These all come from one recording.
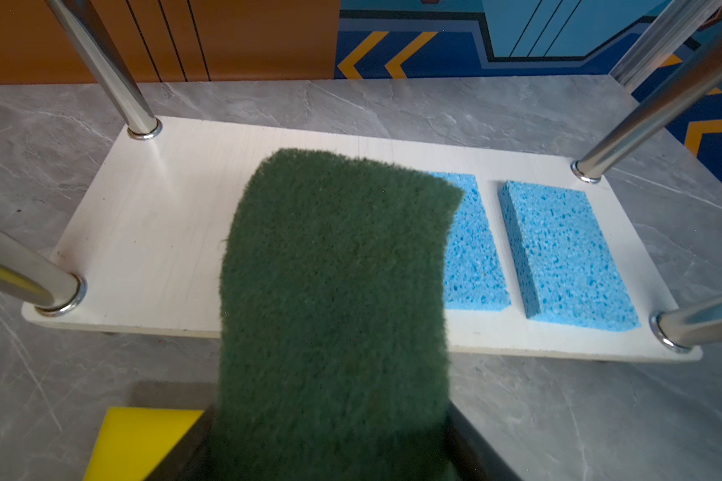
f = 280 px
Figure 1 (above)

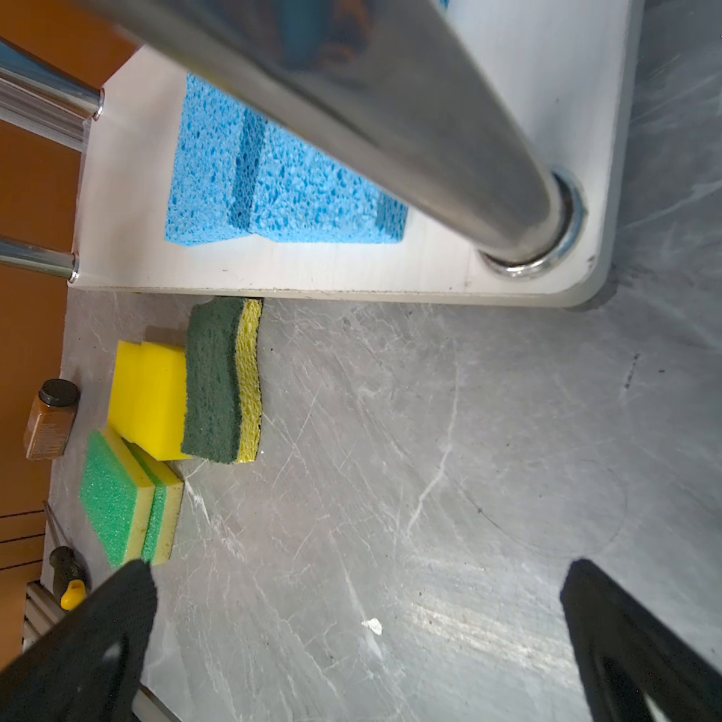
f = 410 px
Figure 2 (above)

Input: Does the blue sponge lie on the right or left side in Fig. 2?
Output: left
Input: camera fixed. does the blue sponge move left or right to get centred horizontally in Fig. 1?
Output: left
